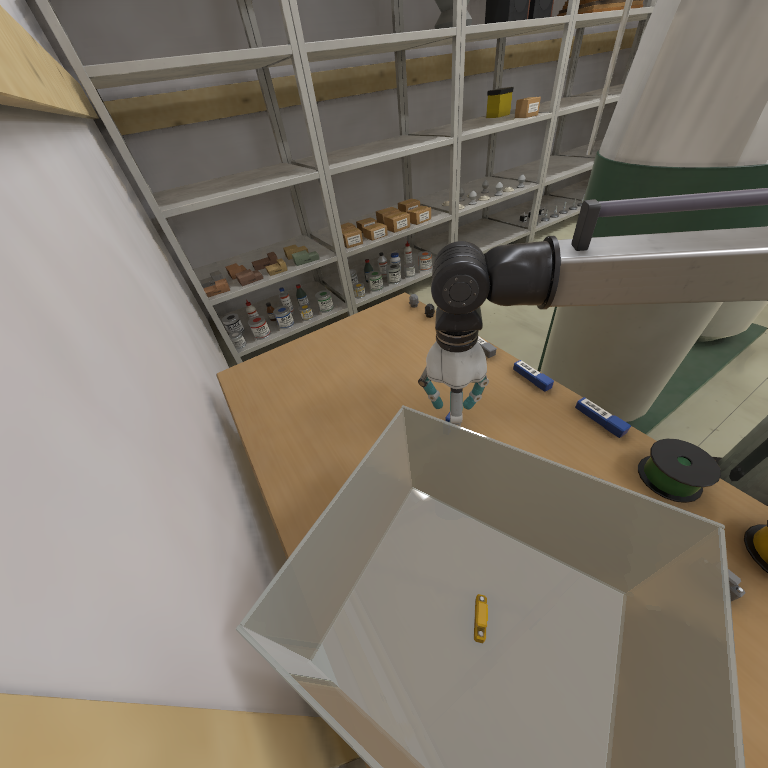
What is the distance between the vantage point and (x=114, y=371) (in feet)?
1.055

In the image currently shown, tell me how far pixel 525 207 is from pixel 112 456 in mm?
4181

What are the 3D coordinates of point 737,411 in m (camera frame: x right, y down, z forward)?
(1.628, 0.127, 1.482)

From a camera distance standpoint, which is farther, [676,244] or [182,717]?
[676,244]

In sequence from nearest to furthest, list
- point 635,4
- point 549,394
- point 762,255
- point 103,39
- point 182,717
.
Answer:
point 182,717, point 762,255, point 549,394, point 103,39, point 635,4

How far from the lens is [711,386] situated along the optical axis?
63.09 inches

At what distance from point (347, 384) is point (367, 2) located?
296.2 cm

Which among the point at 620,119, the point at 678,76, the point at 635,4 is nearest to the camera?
the point at 678,76

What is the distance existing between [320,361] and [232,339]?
60.21 inches

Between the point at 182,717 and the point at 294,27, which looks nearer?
the point at 182,717

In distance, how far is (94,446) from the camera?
224 millimetres

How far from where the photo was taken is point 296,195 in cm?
231.4

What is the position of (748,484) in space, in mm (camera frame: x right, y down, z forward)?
(1032, 285, 911)

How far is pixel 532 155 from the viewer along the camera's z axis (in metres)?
3.649

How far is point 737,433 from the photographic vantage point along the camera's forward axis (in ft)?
4.600

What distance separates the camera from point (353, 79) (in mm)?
2341

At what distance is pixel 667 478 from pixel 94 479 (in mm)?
646

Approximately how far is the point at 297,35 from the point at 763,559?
2.241 metres

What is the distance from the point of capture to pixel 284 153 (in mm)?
2142

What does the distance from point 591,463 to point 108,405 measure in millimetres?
635

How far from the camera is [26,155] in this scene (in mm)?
399

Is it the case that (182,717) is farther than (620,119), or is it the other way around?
(620,119)

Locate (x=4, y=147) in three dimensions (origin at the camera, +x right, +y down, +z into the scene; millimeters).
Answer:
(-405, -253, 344)
